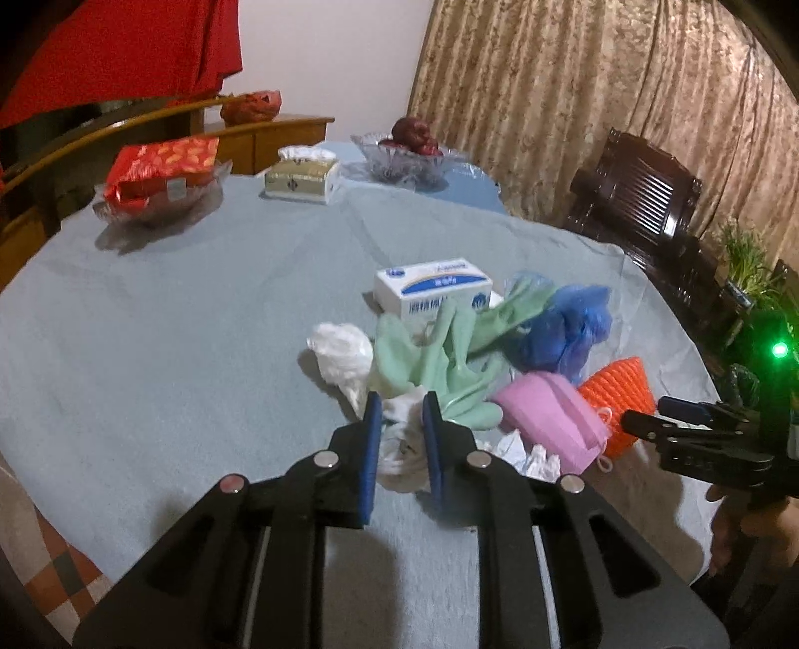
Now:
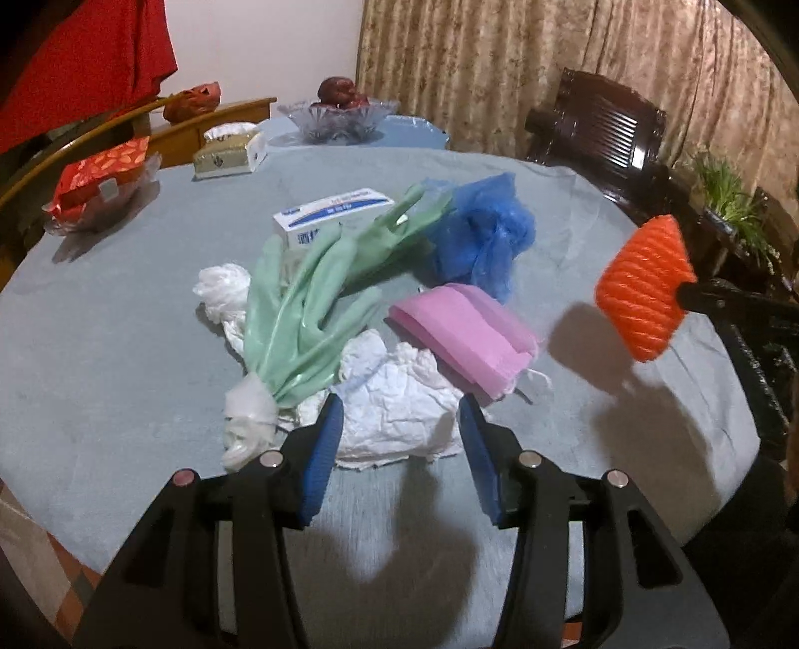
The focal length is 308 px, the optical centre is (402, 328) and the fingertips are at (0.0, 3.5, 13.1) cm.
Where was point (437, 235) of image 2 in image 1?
[534, 326]
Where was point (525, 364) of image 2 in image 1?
[596, 455]
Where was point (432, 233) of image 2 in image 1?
[531, 323]
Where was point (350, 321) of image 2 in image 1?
[469, 403]
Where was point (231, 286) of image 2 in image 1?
[366, 357]
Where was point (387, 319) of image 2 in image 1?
[490, 401]
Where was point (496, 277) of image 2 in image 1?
[575, 368]
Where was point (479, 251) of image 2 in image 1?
[566, 346]
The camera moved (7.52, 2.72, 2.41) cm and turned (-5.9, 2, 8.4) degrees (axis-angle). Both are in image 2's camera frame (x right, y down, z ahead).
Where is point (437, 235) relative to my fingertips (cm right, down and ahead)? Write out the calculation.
Same point in image 1: (534, 326)
Lens distortion: too large to triangulate
Estimated depth ≈ 22.1 cm
Right of the camera ≈ 2.6 cm
Down from the camera ≈ -6.9 cm
Offset = (right, down, depth) - fingertips = (2.6, -6.9, 22.1) - (0.0, 3.5, 13.1) = (2.6, -10.4, 9.0) cm
Would the fingertips close on that exact spot? no
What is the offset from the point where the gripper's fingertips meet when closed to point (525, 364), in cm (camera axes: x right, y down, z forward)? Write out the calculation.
Same point in image 1: (596, 455)
Lens distortion: too large to triangulate
Estimated depth ≈ 15.9 cm
Right of the camera ≈ 6.8 cm
Down from the camera ≈ 2.0 cm
Offset = (right, down, depth) - fingertips = (6.8, 2.0, 15.9) - (0.0, 3.5, 13.1) = (6.8, -1.5, 2.8) cm
Would the fingertips close on that exact spot? no
